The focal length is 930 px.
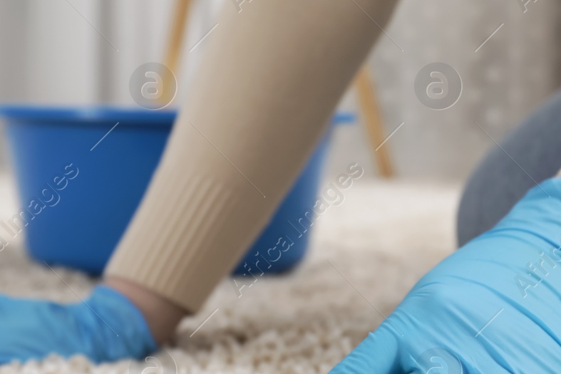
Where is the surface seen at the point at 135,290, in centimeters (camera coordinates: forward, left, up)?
(72, 11, -8)

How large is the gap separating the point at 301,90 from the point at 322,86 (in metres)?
0.02

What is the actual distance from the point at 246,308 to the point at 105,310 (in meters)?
0.22

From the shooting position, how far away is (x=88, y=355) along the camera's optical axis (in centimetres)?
69

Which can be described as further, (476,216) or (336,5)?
(476,216)

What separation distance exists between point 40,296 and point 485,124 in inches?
67.6

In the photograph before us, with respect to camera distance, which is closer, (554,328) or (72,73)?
(554,328)

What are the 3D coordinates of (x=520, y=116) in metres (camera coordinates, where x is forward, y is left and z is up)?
(2.44, -0.63, 0.18)

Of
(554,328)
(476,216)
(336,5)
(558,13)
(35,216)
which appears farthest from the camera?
(558,13)

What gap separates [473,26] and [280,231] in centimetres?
154

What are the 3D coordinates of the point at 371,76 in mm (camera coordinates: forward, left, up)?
(2436, -236, 287)

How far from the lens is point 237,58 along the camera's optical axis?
70cm

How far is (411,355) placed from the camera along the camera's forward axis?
46 centimetres

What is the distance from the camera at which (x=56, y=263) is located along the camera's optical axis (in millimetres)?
1100

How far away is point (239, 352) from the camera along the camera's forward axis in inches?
27.9

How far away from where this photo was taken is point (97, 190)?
103 cm

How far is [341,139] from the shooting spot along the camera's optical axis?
2.52m

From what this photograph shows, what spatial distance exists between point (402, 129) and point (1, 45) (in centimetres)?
117

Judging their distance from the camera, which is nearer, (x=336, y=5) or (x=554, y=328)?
(x=554, y=328)

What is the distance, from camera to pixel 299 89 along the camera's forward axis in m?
0.69

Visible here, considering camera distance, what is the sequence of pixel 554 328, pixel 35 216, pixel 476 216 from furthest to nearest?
pixel 35 216
pixel 476 216
pixel 554 328

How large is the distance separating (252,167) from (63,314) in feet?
0.59

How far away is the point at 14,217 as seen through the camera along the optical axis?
5.17 feet
